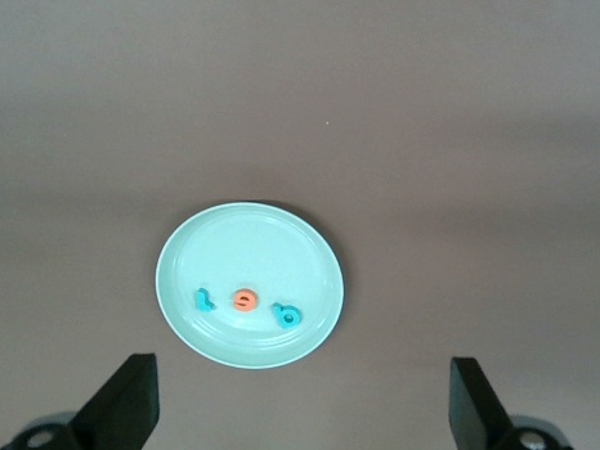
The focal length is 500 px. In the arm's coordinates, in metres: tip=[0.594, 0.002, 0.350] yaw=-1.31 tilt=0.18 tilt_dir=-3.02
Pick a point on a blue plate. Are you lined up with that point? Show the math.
Blue plate: at (237, 246)
Going straight down, the gripper lands at: (335, 146)
Error right in the image ~ -0.107 m
Error up in the image ~ -0.108 m
Image right, in the arm's axes = (cos(yaw), sin(yaw)) = (cos(-1.31), sin(-1.31)) = (0.258, -0.966)
Image up, in the arm's axes = (-sin(yaw), cos(yaw)) = (0.966, 0.258)
Move = error right * image right + error up * image up = -0.107 * (0.258, -0.966) + (-0.108) * (0.966, 0.258) = (-0.132, 0.075) m
Goal = tip + move = (0.594, 0.002) + (-0.132, 0.075) = (0.462, 0.077) m
Length of the move = sqrt((-0.132)**2 + 0.075**2) = 0.152 m
Lined up (within 0.02 m)? 0.152 >= 0.02, so no
